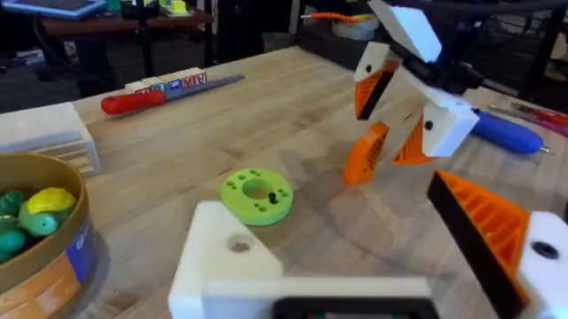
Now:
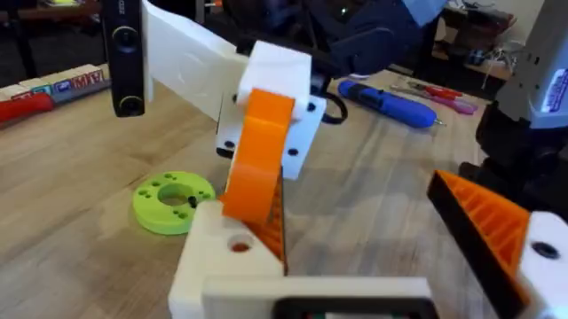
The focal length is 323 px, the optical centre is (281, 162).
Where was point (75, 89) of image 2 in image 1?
[183, 88]
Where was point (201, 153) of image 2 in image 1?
[283, 154]
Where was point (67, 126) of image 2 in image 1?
[173, 119]
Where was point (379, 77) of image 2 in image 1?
[474, 95]
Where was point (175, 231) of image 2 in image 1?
[253, 222]
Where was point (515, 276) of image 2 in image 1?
on the gripper
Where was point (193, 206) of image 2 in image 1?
[272, 202]
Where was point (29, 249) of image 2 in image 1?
[137, 218]
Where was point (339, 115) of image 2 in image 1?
hidden
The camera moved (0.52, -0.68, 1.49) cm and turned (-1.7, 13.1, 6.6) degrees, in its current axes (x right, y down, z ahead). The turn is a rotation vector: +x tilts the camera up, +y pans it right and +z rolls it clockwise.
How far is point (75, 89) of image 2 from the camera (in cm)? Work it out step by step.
In image 1: (183, 88)
Lens distortion: small
With the camera's turn undone = (183, 88) rotated by (1.7, -13.1, -6.6) degrees = (84, 87)
Disparity in x = 84 − 75 = 9 px, too small to triangulate
Estimated depth ≈ 53.4 cm
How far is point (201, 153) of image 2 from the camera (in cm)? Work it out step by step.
In image 1: (283, 154)
Lens distortion: small
With the camera's turn undone = (283, 154) rotated by (1.7, -13.1, -6.6) degrees = (207, 148)
Disparity in x = 207 − 201 = 6 px, too small to triangulate
Estimated depth ≈ 46.5 cm
